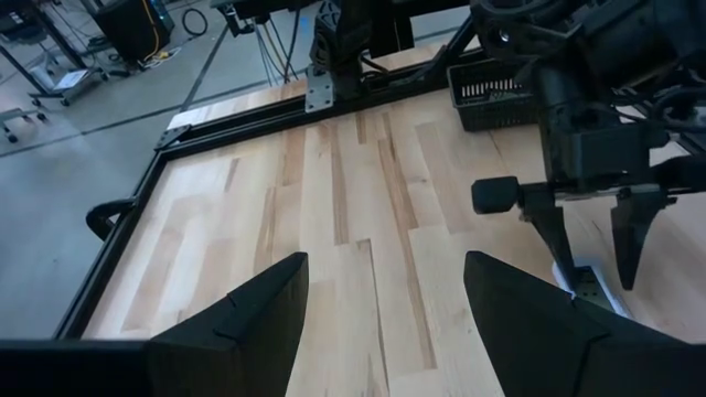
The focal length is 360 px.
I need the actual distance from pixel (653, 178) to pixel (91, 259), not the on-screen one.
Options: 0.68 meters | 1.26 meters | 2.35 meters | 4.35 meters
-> 2.35 meters
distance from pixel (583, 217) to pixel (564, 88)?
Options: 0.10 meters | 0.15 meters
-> 0.15 meters
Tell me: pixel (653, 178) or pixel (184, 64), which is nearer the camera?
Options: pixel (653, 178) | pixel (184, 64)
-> pixel (653, 178)
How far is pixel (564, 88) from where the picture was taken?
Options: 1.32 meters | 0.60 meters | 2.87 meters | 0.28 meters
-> 0.28 meters
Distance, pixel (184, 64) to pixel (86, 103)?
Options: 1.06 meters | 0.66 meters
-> 1.06 meters
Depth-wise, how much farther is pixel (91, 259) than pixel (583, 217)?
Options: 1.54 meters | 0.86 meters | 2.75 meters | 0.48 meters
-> 1.54 meters
